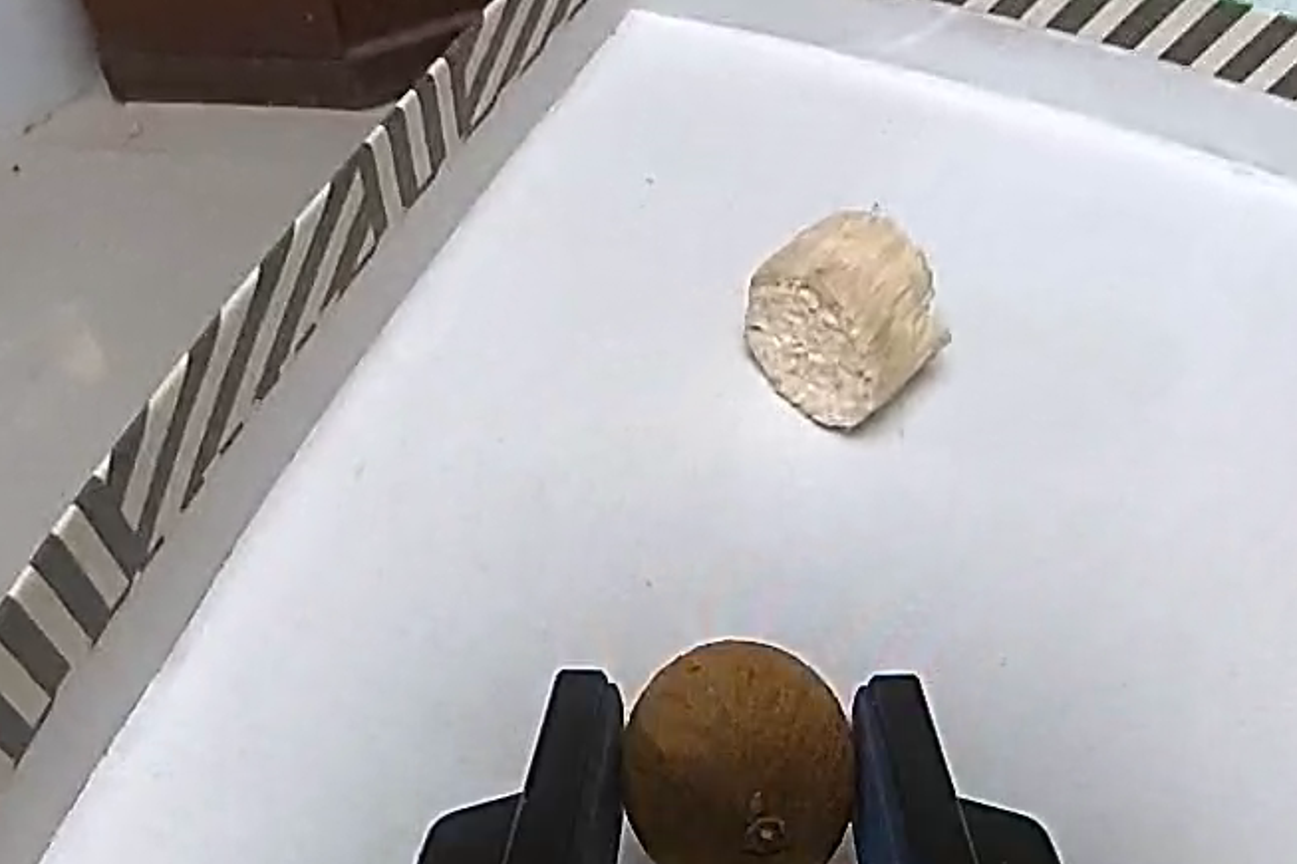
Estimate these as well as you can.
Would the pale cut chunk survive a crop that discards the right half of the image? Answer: No.
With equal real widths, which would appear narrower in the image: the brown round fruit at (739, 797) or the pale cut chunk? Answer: The pale cut chunk.
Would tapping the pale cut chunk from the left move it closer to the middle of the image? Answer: No.
